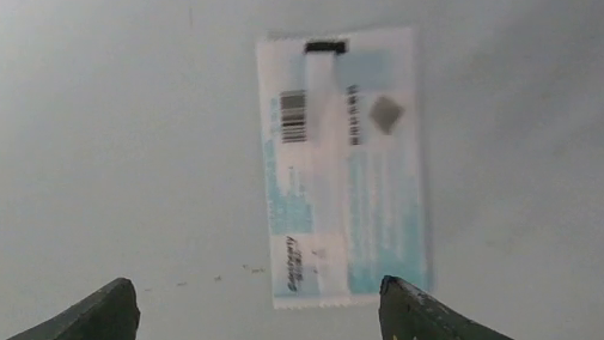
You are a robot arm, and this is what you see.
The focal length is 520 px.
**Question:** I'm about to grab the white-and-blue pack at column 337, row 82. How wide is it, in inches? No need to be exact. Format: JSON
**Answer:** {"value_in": 2}

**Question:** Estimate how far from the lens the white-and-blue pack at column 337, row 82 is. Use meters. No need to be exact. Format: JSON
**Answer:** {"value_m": 0.20}

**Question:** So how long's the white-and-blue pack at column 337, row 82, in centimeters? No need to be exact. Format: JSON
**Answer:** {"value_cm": 10}

